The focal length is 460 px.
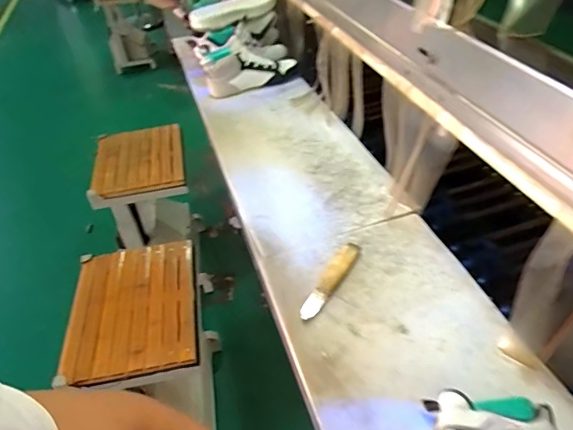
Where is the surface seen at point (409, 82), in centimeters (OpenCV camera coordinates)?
(20.0, -21.6, 74.2)

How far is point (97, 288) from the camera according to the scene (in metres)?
1.066

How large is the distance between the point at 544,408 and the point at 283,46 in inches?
49.91

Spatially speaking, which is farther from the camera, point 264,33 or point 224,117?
point 264,33

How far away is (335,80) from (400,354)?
27.09 inches

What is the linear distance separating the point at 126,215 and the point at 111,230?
6.9 centimetres

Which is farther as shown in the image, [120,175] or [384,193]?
[120,175]

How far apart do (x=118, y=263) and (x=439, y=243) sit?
29.86 inches

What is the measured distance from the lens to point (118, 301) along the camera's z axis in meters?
1.051

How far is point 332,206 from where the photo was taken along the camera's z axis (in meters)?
0.860

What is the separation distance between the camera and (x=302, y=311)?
0.671 meters

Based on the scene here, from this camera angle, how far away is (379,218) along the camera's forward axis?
827mm

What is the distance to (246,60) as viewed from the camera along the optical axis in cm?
119.6

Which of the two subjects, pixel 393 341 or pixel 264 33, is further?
pixel 264 33

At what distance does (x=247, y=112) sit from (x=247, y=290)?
765 mm

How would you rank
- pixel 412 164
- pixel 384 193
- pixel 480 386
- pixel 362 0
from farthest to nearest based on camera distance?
pixel 362 0 > pixel 384 193 > pixel 412 164 > pixel 480 386

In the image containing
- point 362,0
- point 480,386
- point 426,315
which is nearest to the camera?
point 480,386

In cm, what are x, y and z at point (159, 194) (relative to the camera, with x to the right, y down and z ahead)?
(-40.2, -6.3, 144.2)

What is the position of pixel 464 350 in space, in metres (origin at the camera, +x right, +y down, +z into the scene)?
(0.236, 0.180, 0.606)

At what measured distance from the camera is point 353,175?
93.1 centimetres

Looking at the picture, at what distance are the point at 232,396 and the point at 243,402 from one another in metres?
0.043

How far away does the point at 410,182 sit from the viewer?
30.35 inches

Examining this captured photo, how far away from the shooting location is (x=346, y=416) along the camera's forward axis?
0.557 meters
